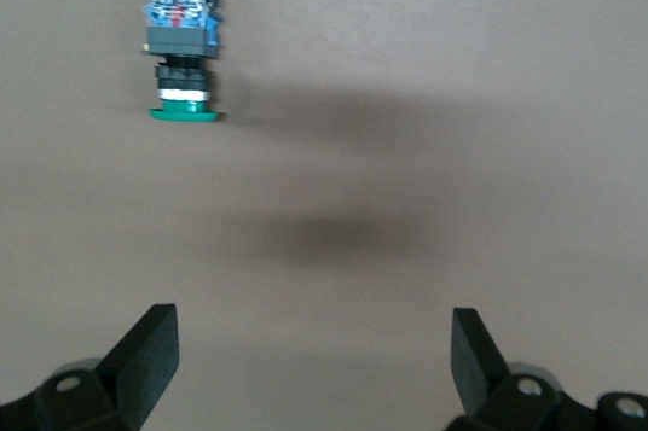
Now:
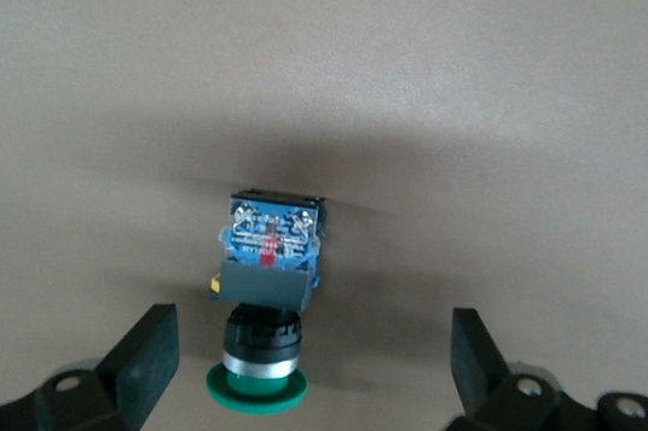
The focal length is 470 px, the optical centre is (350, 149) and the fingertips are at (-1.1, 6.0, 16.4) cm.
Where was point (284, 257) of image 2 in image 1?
[187, 19]
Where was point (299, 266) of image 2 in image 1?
[197, 24]
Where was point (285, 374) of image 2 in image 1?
[198, 99]
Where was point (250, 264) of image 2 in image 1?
[166, 27]
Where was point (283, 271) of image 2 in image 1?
[188, 29]
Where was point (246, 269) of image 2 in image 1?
[163, 30]
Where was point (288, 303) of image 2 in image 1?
[193, 50]
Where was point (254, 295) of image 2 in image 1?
[170, 46]
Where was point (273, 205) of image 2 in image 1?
out of view
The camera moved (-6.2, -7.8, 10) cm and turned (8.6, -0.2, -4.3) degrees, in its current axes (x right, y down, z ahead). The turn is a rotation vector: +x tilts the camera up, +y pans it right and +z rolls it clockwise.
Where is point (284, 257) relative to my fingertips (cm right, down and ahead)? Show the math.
Same point in image 1: (187, 19)
Lens distortion: small
Without the rotation = (187, 19) rotated by (-8.6, 0.2, 4.3) degrees = (201, 81)
Disparity in y = 81 - 257 = -176 px
Pixels from centre = 81 - 149 = -68 px
Depth = (focal length · move down - pixels from centre · move ahead) / disparity = (470 · (-7.8) - (-68) · 10) / (-176) = (-3666 - (-680)) / (-176) = -2986 / (-176) = 17.0 cm
Right of the camera = (x - centre x) · depth / focal length = (284 - 350) · 17.0 / 470 = -2.4 cm
Down from the camera = (y - centre y) · depth / focal length = (257 - 149) · 17.0 / 470 = 3.9 cm
From the fingertips = (right, down, depth) - fingertips = (-2.4, 3.9, 17.0) - (-1.1, 6.0, 16.4) = (-1.3, -2.1, 0.6) cm
Between the fingers? no
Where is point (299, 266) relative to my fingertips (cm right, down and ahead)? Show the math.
Same point in image 1: (197, 24)
Lens distortion: small
Without the rotation = (197, 24) rotated by (-8.6, 0.2, 4.3) degrees = (210, 87)
Disparity in y = 87 - 266 = -179 px
Pixels from centre = 87 - 149 = -62 px
Depth = (focal length · move down - pixels from centre · move ahead) / disparity = (470 · (-7.8) - (-62) · 10) / (-179) = (-3666 - (-620)) / (-179) = -3046 / (-179) = 17.0 cm
Right of the camera = (x - centre x) · depth / focal length = (299 - 350) · 17.0 / 470 = -1.8 cm
Down from the camera = (y - centre y) · depth / focal length = (266 - 149) · 17.0 / 470 = 4.2 cm
From the fingertips = (right, down, depth) - fingertips = (-1.8, 4.2, 17.0) - (-1.1, 6.0, 16.4) = (-0.7, -1.8, 0.6) cm
Between the fingers? maybe
